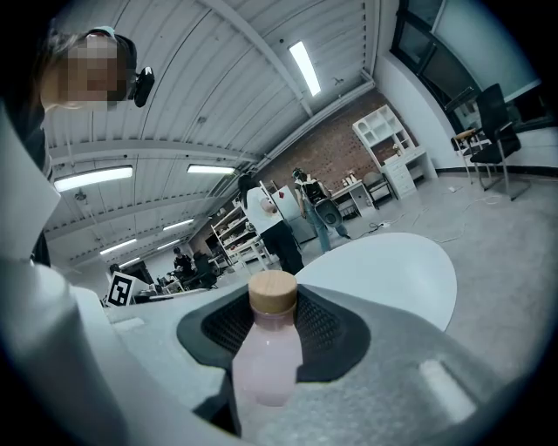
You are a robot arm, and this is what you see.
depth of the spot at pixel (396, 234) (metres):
0.36
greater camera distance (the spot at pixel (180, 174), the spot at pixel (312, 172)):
spot at pixel (312, 172)
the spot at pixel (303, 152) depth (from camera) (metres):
3.30
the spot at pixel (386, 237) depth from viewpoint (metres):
0.39
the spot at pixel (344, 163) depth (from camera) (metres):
2.92
